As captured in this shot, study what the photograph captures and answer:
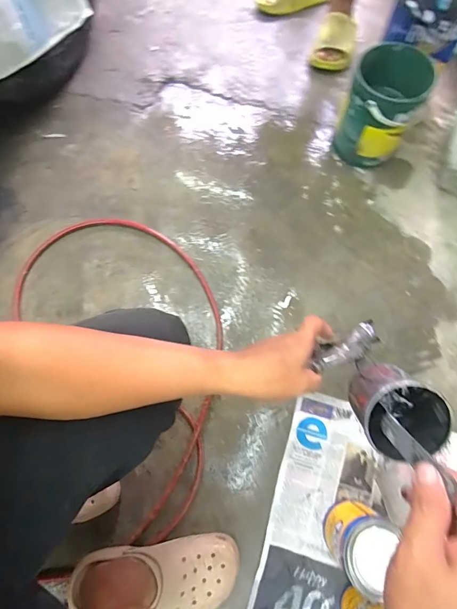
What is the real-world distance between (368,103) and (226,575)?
94.4cm

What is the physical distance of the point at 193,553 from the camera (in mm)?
599

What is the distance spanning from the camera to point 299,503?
0.664m

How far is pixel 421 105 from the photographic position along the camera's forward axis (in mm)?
743

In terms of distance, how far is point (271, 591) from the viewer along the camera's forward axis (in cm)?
62.3

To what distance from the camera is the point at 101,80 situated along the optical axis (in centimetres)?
101.6

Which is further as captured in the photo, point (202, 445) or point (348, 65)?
point (348, 65)

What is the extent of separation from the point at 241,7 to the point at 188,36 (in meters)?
0.203

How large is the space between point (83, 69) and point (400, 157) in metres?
0.930

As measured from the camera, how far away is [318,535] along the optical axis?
0.644m

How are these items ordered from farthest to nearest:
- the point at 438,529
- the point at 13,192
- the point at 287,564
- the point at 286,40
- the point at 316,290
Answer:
the point at 286,40
the point at 13,192
the point at 316,290
the point at 287,564
the point at 438,529

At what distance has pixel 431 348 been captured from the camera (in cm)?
74.5

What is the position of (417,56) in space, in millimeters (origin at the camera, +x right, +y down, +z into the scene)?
(415, -545, 766)

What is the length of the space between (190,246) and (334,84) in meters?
0.675

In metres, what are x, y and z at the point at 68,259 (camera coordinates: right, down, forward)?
(-0.388, -0.110, 0.851)

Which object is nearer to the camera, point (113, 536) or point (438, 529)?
point (438, 529)

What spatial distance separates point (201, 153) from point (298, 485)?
816 mm

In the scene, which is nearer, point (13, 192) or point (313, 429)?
point (313, 429)

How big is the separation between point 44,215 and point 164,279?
357mm

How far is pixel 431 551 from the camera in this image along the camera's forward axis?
8.79 inches

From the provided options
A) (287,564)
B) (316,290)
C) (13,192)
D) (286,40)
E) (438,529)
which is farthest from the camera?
(286,40)

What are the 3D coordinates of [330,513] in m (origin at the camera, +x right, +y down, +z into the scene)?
(0.187, 0.383, 0.640)

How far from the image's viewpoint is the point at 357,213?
859 mm
